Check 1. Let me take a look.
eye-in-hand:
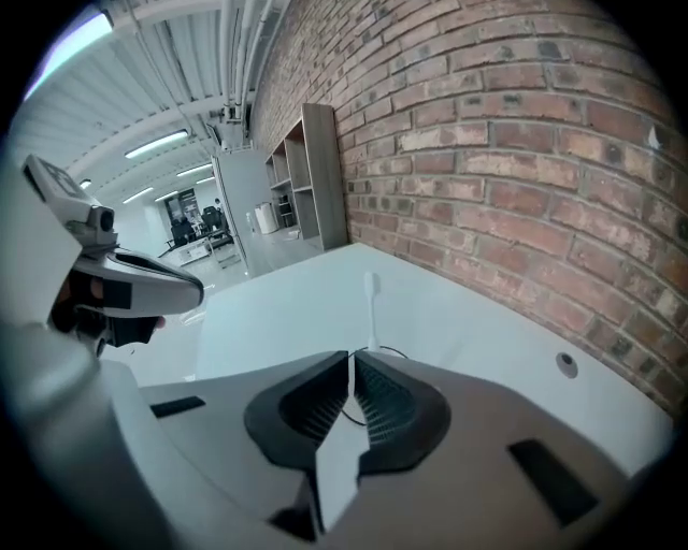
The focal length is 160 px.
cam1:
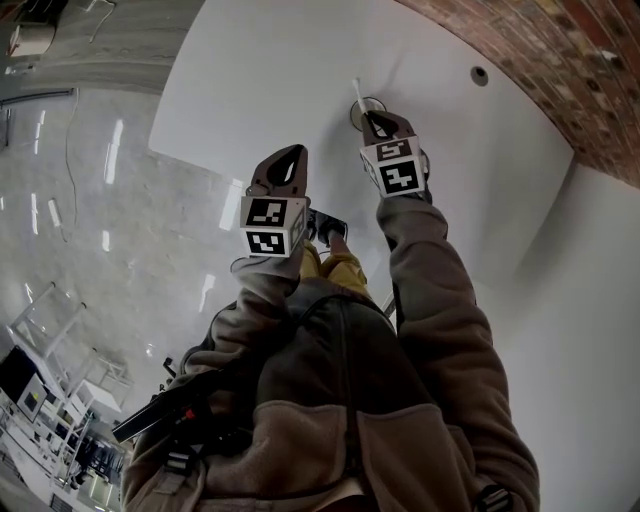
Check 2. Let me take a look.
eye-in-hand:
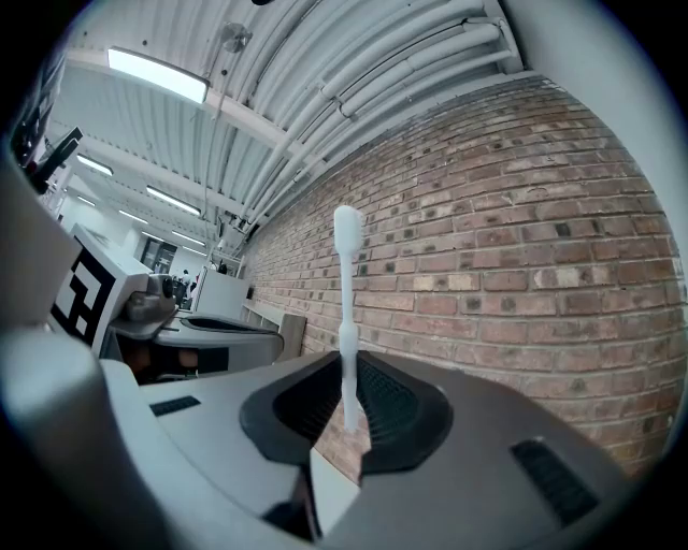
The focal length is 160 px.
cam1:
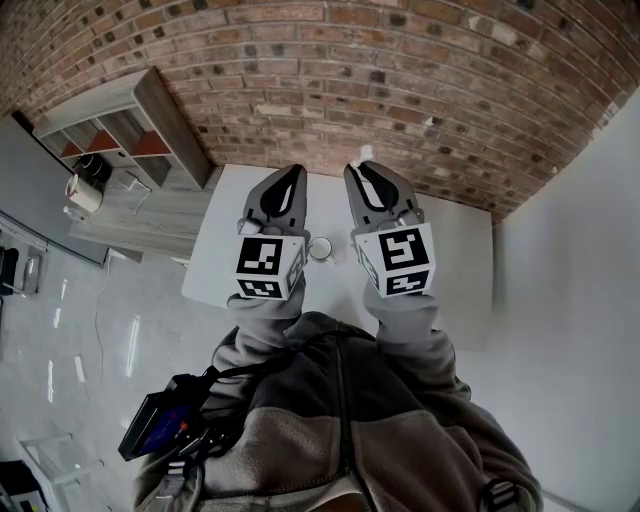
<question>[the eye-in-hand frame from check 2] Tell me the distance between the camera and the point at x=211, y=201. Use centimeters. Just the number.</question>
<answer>224.3</answer>
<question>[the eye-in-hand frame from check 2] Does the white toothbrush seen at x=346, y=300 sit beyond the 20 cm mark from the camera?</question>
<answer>Nope.</answer>
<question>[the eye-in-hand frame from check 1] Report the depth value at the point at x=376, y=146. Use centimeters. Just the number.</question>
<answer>41.4</answer>
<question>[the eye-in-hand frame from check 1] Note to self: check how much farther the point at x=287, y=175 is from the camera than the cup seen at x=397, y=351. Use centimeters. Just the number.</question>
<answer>67.6</answer>
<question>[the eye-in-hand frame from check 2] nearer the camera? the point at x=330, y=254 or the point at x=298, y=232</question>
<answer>point at x=330, y=254</answer>
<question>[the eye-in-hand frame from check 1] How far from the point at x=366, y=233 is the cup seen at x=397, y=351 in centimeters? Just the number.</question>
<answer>46.8</answer>
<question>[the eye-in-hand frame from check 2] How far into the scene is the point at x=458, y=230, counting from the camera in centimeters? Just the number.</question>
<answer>40.6</answer>
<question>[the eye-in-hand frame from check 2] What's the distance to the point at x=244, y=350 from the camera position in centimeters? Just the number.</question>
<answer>10.6</answer>
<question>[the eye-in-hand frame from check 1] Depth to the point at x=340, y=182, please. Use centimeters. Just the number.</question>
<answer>61.5</answer>
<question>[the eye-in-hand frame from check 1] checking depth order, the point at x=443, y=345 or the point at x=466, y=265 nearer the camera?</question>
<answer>point at x=443, y=345</answer>
